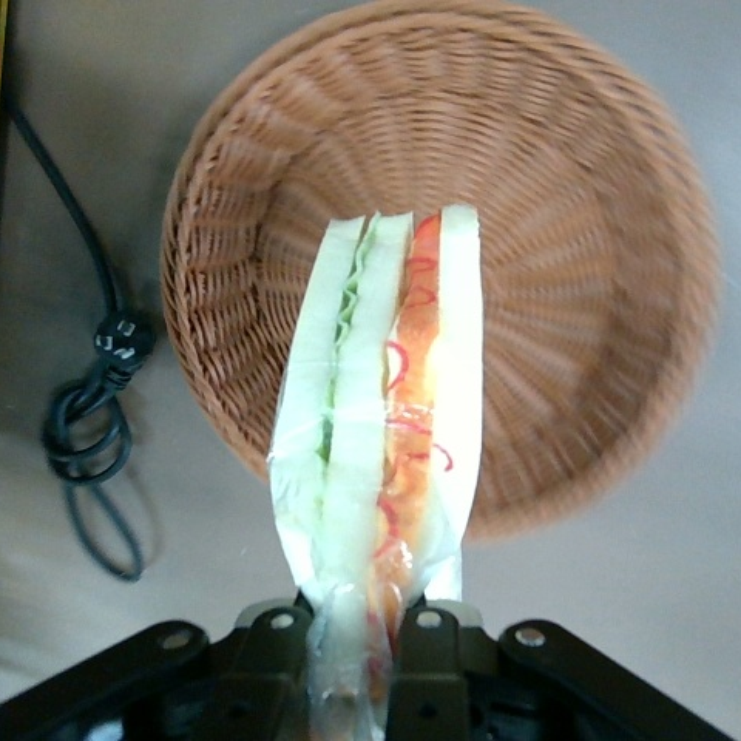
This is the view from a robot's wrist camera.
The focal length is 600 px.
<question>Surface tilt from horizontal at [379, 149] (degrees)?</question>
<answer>3</answer>
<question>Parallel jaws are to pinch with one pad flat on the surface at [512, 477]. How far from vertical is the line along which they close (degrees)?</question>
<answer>56</answer>
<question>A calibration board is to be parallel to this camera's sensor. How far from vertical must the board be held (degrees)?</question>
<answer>67</answer>
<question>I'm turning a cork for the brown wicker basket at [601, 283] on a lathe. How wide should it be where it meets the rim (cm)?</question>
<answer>26.6</answer>
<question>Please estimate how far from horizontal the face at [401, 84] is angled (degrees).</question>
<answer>58</answer>
